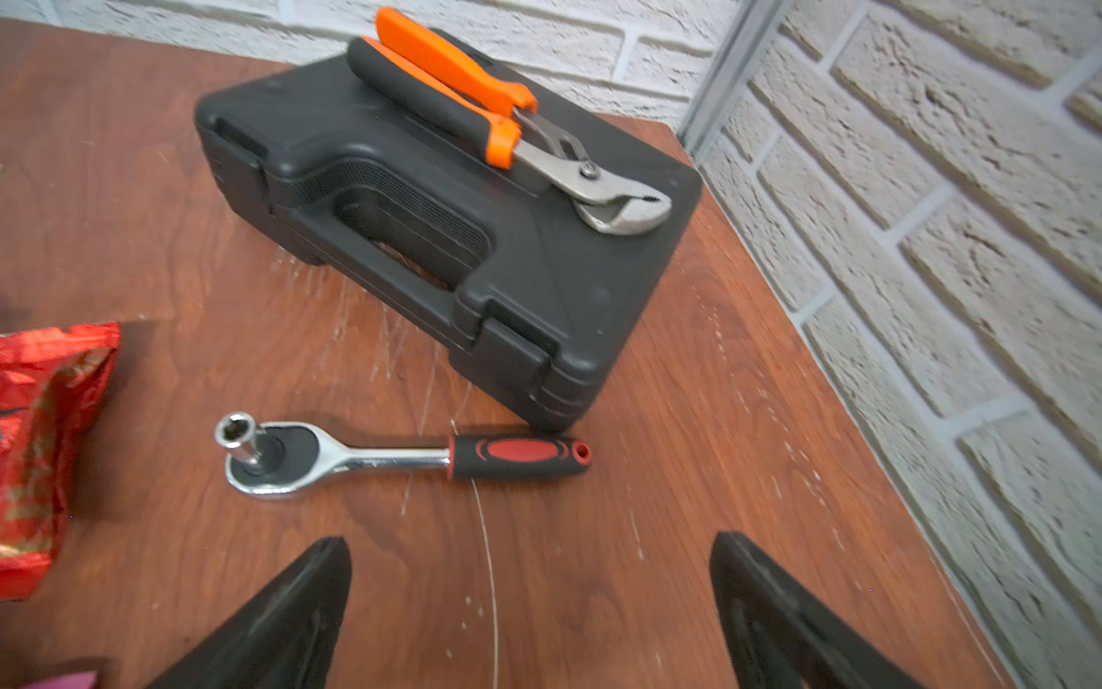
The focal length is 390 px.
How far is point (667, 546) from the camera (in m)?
0.18
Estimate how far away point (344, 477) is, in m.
0.16
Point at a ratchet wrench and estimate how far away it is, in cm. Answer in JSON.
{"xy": [280, 455], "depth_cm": 14.5}
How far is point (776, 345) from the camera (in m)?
0.28
